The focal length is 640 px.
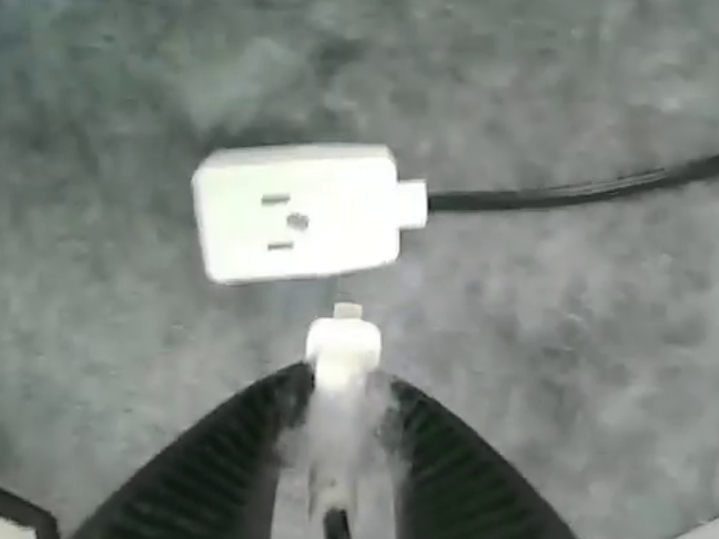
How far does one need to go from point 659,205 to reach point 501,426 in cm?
8.6

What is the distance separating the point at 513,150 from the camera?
0.164 meters

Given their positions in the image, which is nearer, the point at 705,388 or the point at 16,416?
the point at 705,388

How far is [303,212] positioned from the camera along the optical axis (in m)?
0.155

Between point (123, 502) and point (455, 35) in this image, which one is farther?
point (455, 35)

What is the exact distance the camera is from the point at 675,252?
0.575ft

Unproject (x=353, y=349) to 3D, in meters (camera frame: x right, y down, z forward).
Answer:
(-0.001, 0.015, 0.118)

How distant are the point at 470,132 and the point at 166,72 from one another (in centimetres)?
7.7

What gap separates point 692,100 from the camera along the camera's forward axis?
0.506 feet

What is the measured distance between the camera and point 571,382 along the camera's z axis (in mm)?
199

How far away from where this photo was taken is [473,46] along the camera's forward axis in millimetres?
152

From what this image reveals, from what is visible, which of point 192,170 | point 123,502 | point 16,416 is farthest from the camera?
point 16,416

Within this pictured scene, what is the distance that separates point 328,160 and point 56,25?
7.4cm

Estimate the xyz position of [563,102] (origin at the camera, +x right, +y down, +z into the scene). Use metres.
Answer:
(0.050, -0.041, 0.157)

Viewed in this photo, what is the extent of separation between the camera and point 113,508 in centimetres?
8.3

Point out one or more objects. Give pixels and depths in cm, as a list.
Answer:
- white two-prong plug (342,346): 11.7 cm
- white outlet socket (295,210): 15.4 cm

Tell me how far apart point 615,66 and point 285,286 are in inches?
4.16

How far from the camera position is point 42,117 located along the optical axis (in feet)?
0.551
